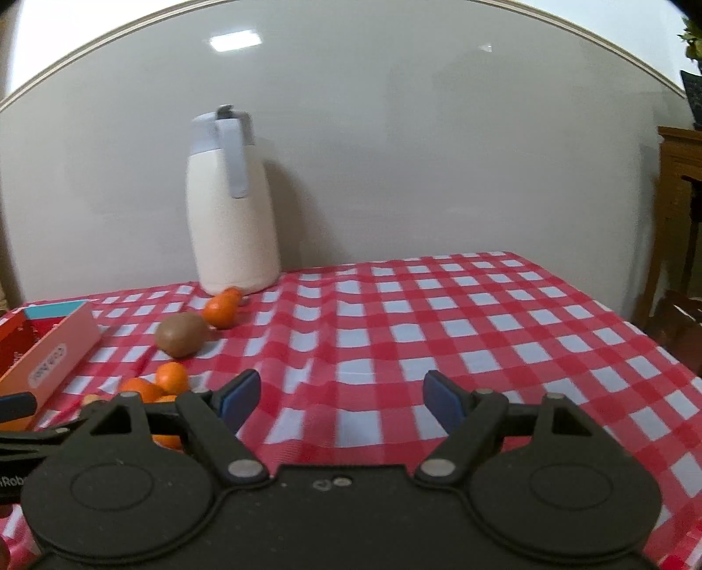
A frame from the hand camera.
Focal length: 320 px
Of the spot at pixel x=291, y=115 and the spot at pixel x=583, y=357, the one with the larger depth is the spot at pixel x=291, y=115.
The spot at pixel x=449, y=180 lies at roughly 54.7 centimetres from the camera.
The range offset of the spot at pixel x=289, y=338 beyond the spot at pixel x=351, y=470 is 26.8 centimetres.
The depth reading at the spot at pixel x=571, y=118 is 49.8 centimetres.
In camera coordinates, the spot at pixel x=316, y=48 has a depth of 44.2 centimetres.
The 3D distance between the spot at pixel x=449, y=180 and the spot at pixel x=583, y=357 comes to 40.7 centimetres.
